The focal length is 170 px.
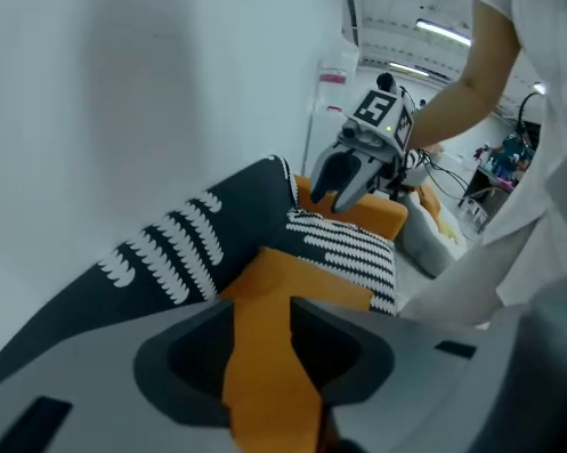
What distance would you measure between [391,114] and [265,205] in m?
0.50

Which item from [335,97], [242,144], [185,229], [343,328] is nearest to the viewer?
[343,328]

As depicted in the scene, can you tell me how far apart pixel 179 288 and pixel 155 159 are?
0.28 m

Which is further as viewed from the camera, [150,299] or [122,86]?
[150,299]

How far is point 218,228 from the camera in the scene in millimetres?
428

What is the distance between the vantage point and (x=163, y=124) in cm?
26.0

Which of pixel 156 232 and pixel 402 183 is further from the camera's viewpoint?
pixel 402 183

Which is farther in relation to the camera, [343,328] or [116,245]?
[116,245]

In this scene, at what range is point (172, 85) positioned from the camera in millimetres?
237

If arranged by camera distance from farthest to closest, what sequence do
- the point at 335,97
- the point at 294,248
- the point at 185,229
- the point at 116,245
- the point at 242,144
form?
the point at 335,97
the point at 294,248
the point at 242,144
the point at 185,229
the point at 116,245

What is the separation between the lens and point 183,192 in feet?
1.20

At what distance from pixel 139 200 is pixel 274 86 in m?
0.66

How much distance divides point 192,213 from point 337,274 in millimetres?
511

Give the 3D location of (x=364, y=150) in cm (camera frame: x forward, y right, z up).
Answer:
(23.8, 12.5, 11.3)

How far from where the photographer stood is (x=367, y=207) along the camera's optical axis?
759 mm

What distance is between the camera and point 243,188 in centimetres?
53.9

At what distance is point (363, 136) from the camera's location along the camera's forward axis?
9.21 inches

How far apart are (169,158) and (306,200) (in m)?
0.66

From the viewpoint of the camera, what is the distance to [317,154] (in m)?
1.27

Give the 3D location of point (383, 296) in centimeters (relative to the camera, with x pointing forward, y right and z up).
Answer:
(56.0, 35.7, -24.7)

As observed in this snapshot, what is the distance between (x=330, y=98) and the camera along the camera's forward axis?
1.05 m

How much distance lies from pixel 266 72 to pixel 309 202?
1.983ft

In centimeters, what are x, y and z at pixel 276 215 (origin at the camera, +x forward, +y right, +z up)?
(72.6, -2.8, 4.8)
